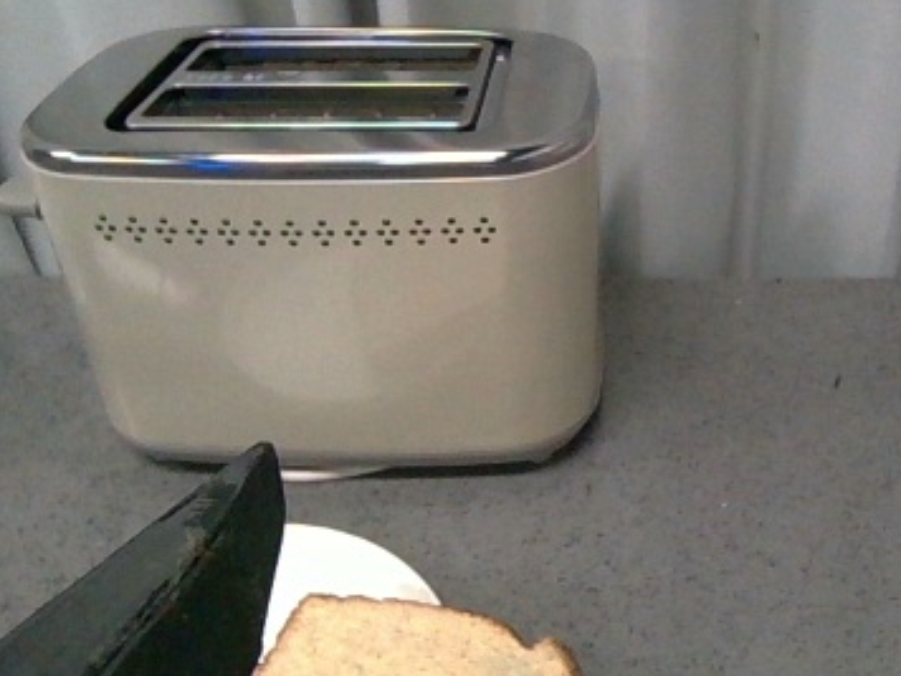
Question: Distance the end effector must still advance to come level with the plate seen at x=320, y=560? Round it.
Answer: ~24 centimetres

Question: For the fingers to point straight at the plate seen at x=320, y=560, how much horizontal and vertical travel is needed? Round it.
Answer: left 13 centimetres, down 27 centimetres

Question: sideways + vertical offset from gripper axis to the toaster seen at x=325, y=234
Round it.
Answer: left 12 centimetres, down 14 centimetres

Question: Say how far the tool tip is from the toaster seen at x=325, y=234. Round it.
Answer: ~34 centimetres

